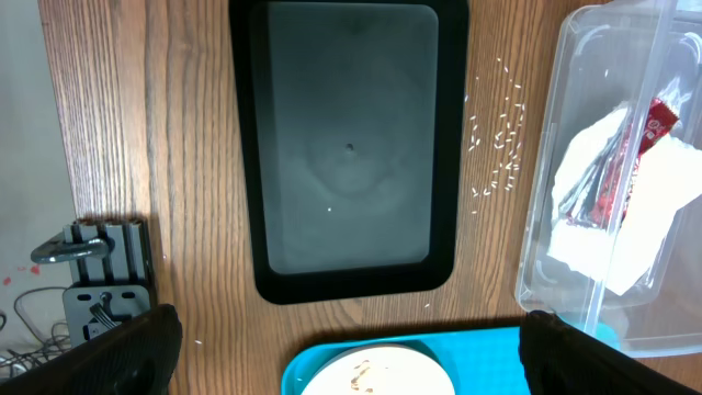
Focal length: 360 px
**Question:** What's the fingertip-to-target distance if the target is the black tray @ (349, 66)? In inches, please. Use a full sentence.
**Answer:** The distance separating the black tray @ (349, 66) from the fingertips is 11 inches.

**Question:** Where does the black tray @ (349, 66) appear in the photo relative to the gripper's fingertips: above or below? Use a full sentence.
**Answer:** In the photo, the black tray @ (349, 66) is above the gripper's fingertips.

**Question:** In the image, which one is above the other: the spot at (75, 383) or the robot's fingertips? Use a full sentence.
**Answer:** The robot's fingertips appear above the spot at (75, 383) in the image.

